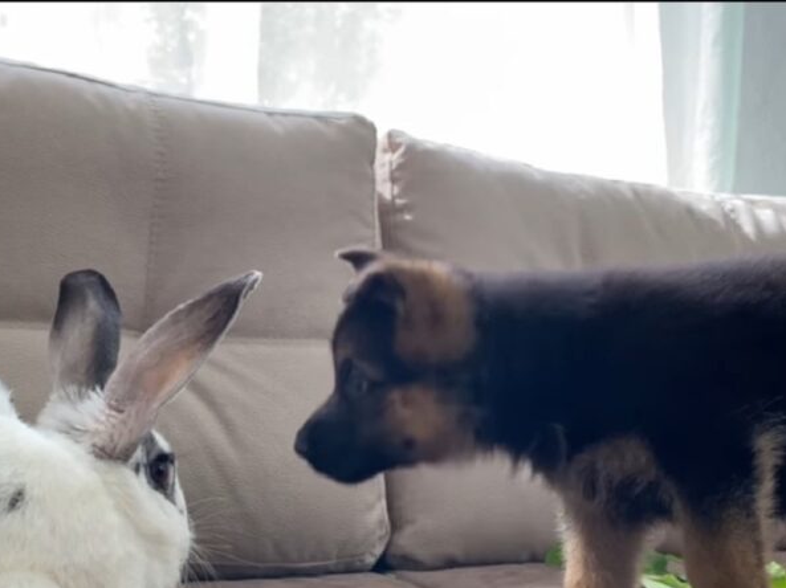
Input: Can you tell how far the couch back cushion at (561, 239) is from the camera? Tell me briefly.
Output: 2.05 metres, roughly.
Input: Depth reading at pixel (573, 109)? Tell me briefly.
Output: That's 2.60 metres.
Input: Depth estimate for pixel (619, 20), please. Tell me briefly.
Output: 2.64 metres or so.
